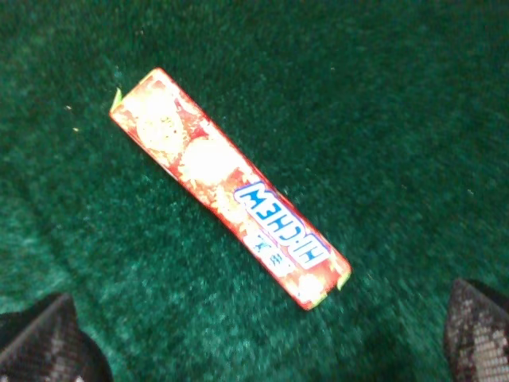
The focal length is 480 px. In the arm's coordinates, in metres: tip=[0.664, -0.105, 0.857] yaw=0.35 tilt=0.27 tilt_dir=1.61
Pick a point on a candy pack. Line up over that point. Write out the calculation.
Candy pack: at (231, 187)
Spot straight below the gripper: (236, 230)
Error right in the image ≈ -0.003 m
Error up in the image ≈ 0.019 m
Image right, in the arm's axes = (cos(yaw), sin(yaw)) = (cos(0.35), sin(0.35)) = (0.939, 0.343)
Image up, in the arm's axes = (-sin(yaw), cos(yaw)) = (-0.343, 0.939)
Move = error right × image right + error up × image up = -0.003 × (0.939, 0.343) + 0.019 × (-0.343, 0.939) = (-0.009, 0.017) m
Goal = tip + move = (0.664, -0.105) + (-0.009, 0.017) = (0.655, -0.088) m
Length of the move = √((-0.009)² + 0.017²) = 0.019 m
Lined up to begin with (within 0.02 m)? 0.019 < 0.02, so yes
